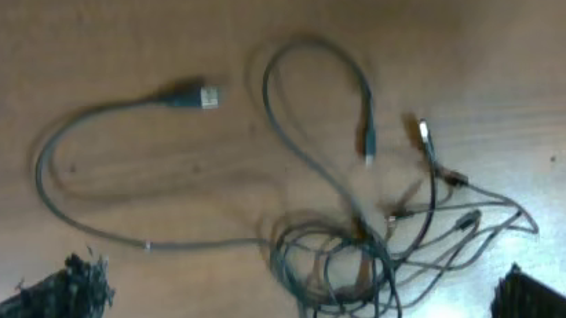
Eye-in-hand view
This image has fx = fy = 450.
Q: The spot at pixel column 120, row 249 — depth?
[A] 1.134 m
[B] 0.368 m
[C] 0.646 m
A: [B] 0.368 m
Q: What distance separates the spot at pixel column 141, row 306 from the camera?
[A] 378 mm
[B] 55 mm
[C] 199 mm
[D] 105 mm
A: [A] 378 mm
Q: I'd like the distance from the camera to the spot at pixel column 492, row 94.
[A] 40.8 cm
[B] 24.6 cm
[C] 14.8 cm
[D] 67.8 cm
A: [A] 40.8 cm
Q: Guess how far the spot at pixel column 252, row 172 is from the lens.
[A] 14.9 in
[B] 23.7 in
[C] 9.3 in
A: [A] 14.9 in
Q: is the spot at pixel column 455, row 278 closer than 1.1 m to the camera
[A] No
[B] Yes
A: [B] Yes
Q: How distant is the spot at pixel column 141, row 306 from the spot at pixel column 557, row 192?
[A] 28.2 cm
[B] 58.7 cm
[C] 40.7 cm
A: [C] 40.7 cm
